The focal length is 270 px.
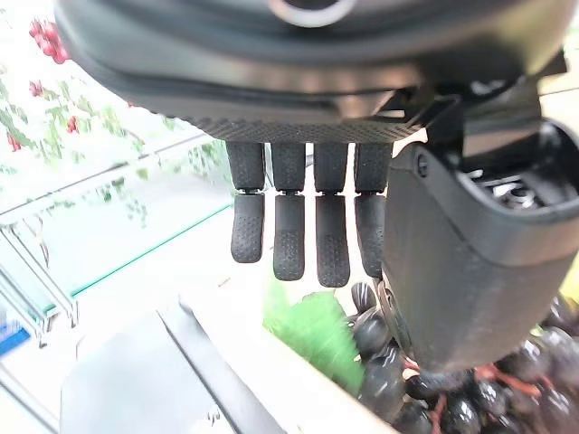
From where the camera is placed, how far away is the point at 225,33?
1.74 inches

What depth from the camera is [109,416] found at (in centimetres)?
28.6

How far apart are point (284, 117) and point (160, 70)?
0.025m

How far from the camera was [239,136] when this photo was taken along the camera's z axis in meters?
0.090

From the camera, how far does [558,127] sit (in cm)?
5.4

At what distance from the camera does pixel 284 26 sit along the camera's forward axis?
43mm

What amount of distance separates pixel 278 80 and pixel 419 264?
5.5 centimetres

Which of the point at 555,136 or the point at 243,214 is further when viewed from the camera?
the point at 243,214

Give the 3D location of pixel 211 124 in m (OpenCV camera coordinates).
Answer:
(-0.025, -0.028, 0.074)

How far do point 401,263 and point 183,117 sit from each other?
7.0 centimetres

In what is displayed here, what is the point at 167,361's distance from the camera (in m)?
0.319

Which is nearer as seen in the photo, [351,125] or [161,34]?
[161,34]

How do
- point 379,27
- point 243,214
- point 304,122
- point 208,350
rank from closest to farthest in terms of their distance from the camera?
point 379,27 → point 304,122 → point 243,214 → point 208,350

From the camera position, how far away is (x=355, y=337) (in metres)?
0.163

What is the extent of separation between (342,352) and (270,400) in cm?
4.5

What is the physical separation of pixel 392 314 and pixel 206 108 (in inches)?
3.41

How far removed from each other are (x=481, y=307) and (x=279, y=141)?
8.1 cm

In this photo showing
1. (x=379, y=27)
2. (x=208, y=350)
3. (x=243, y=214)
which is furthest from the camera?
(x=208, y=350)

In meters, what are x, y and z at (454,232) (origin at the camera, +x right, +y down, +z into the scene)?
(0.031, 0.001, 0.057)

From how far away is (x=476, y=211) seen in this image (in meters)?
0.051

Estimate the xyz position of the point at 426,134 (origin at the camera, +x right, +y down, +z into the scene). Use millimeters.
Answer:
(28, -22, 63)

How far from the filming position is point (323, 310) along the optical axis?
161 mm

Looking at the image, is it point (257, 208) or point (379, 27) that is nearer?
point (379, 27)
